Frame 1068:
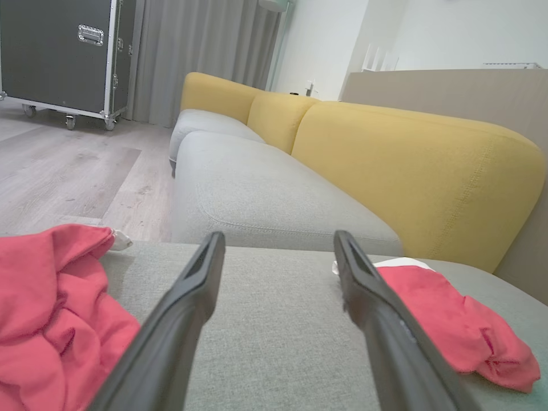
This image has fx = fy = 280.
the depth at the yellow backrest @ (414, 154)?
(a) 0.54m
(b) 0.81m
(b) 0.81m
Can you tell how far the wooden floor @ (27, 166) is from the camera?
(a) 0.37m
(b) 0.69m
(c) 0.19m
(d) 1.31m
(d) 1.31m
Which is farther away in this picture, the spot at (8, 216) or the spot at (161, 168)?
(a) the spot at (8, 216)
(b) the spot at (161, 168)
(b) the spot at (161, 168)
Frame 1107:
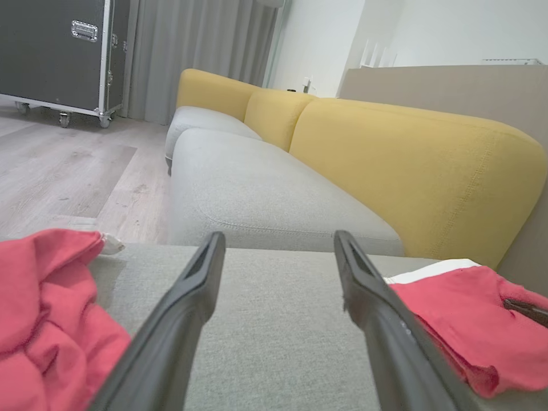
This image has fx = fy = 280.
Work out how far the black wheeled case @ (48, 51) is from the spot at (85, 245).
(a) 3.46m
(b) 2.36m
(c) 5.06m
(b) 2.36m
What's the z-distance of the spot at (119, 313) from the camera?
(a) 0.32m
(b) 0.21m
(b) 0.21m
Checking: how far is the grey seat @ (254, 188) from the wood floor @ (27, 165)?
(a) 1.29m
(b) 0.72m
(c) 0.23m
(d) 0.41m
(a) 1.29m
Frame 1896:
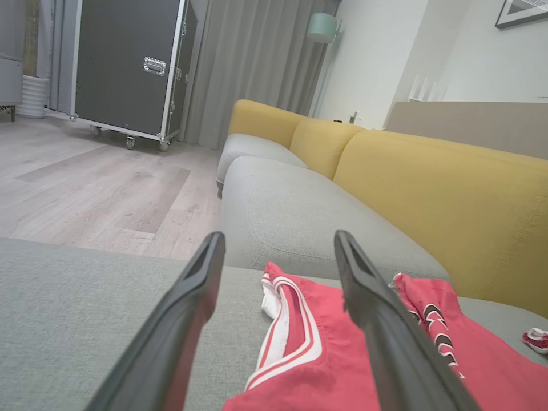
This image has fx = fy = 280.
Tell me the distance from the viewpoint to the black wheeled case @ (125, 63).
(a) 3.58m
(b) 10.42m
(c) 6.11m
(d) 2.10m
(d) 2.10m
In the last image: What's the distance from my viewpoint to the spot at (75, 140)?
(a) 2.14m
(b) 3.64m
(a) 2.14m
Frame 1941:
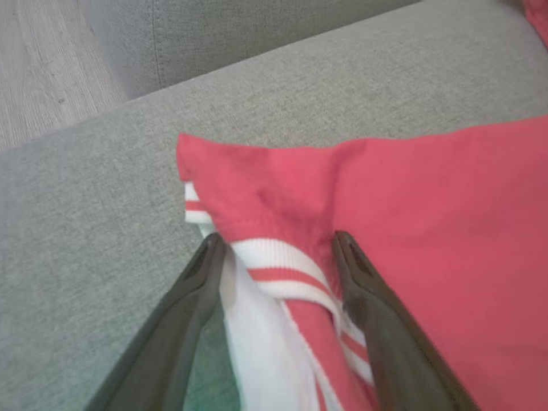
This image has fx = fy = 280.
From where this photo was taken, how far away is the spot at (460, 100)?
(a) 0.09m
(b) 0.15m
(b) 0.15m
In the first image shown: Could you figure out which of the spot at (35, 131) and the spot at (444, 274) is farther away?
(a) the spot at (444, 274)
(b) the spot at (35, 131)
(b) the spot at (35, 131)
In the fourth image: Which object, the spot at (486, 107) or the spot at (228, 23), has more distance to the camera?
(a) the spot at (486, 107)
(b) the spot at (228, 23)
(b) the spot at (228, 23)
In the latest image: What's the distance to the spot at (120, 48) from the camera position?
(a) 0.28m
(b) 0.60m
(a) 0.28m
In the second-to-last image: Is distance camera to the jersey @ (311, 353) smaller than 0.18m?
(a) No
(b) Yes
(a) No
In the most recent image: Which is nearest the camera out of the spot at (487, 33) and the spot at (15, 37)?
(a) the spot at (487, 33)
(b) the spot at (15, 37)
(a) the spot at (487, 33)
